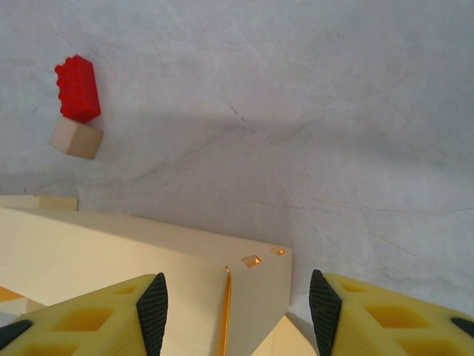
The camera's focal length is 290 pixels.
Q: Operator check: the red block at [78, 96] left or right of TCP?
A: That's left.
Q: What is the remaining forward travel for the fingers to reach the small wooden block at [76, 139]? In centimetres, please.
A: 18.7 centimetres ahead.
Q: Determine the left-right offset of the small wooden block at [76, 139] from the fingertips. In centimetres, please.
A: Estimate: 14.7 centimetres to the left.
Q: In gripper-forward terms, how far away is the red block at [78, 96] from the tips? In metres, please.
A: About 0.219 metres.
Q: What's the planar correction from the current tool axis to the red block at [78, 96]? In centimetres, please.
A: Shift 15.4 centimetres to the left and 2.1 centimetres up.
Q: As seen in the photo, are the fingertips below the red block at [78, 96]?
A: Yes.
